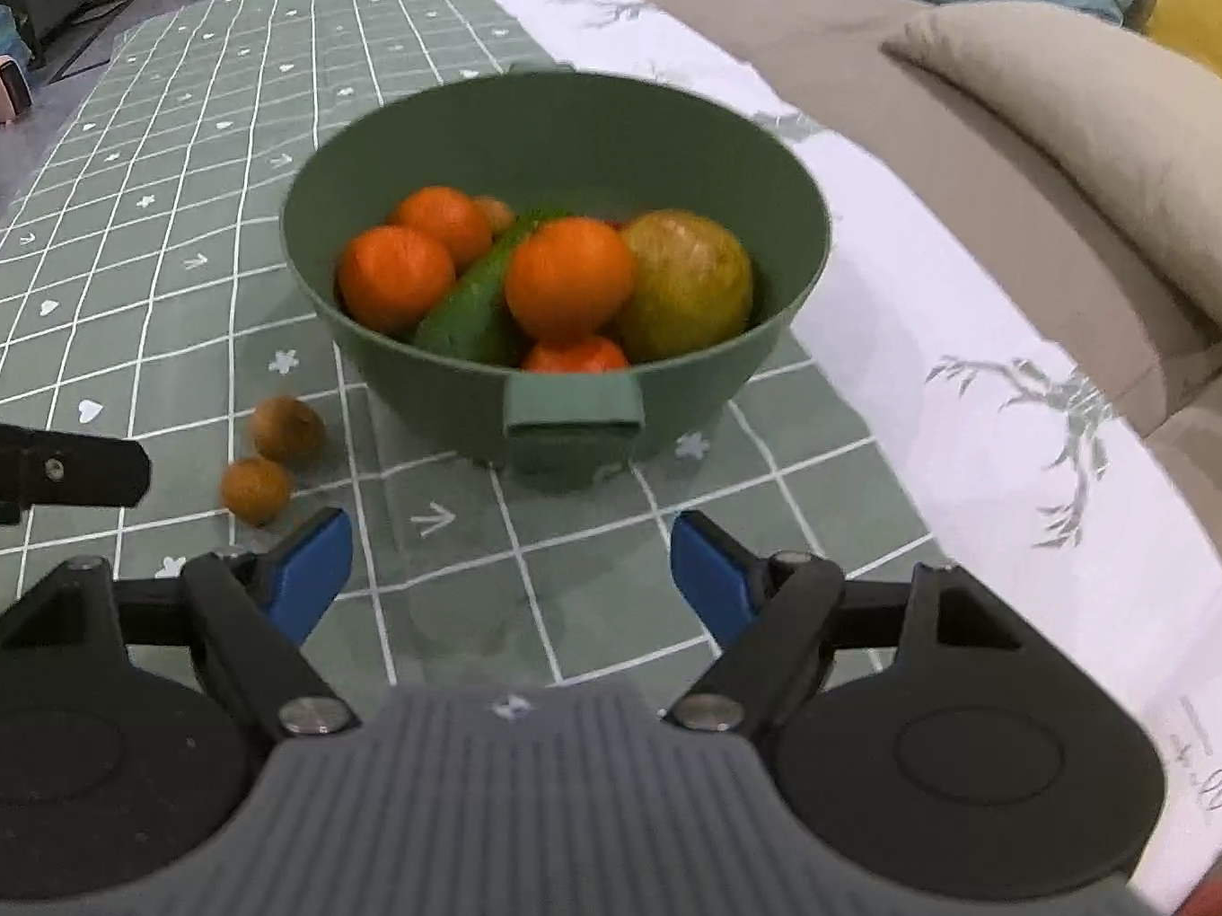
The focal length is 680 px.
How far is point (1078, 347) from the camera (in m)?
0.281
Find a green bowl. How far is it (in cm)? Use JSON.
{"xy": [605, 146], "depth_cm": 30.8}
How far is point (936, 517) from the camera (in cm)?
21.6
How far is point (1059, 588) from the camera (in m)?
0.185
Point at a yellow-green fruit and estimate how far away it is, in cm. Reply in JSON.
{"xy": [690, 301], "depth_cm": 22.9}
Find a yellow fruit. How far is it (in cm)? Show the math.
Pixel: (286, 430)
Edge pixels: (288, 397), (288, 462)
Span in the image = 462 - 397 = 65 px
True span ≈ 2.4 cm
Depth = focal length * true span / span in the image = 680 * 2.4 / 65 = 25.1 cm
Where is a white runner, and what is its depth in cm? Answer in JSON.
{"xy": [1024, 475], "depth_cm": 22.3}
